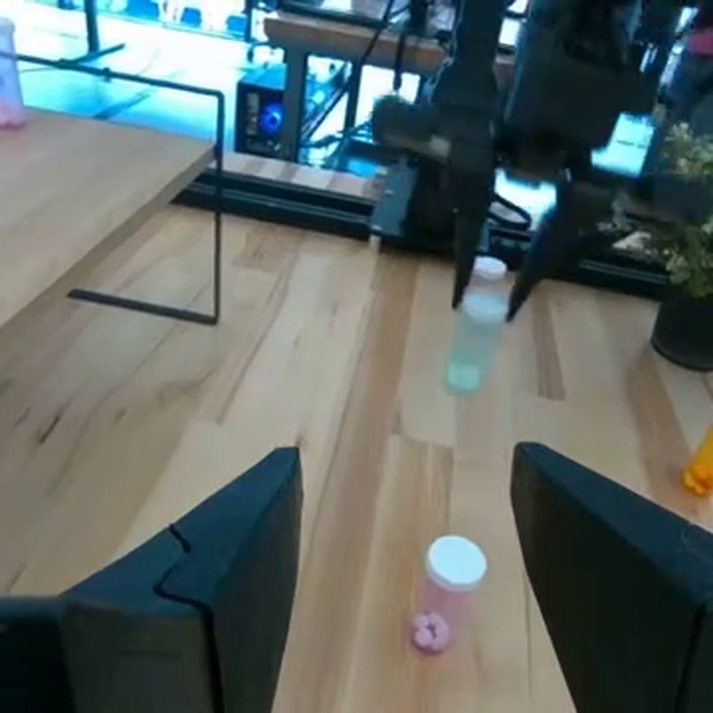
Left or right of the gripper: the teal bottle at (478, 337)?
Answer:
right
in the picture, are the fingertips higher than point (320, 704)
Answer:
yes
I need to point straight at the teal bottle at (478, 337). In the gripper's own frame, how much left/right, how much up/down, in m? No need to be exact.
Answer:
right by 0.07 / down by 0.07
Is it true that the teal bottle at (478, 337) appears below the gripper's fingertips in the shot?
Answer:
no
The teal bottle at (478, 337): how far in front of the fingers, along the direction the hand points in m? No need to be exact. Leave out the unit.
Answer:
0.29
